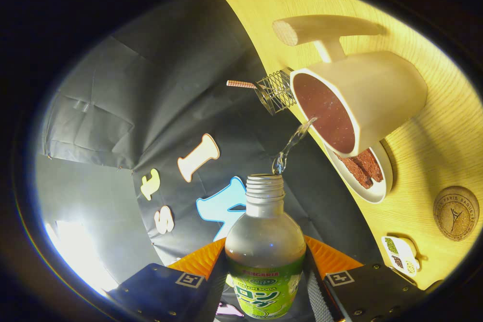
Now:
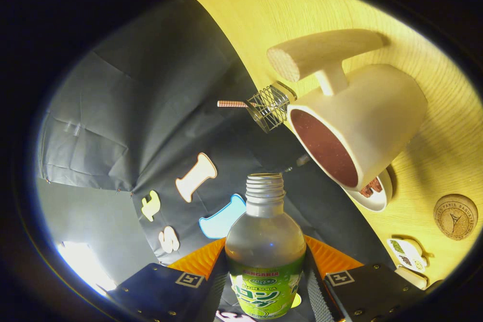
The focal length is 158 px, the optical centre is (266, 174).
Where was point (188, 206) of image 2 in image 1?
[187, 186]
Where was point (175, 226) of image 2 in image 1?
[172, 206]
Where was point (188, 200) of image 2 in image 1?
[188, 179]
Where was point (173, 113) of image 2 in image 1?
[183, 94]
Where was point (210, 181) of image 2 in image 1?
[212, 162]
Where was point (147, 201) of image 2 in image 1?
[147, 179]
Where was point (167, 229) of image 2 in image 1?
[163, 208]
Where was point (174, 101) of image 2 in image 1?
[185, 82]
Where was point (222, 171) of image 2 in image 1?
[225, 152]
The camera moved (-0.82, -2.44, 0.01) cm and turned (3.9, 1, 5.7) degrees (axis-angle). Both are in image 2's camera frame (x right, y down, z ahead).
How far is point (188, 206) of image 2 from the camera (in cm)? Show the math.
In image 1: (187, 186)
Lens distortion: too large to triangulate
Depth by eye: about 71.1 cm
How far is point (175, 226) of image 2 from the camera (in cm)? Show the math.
In image 1: (172, 206)
Lens distortion: too large to triangulate
Depth by eye: about 72.1 cm
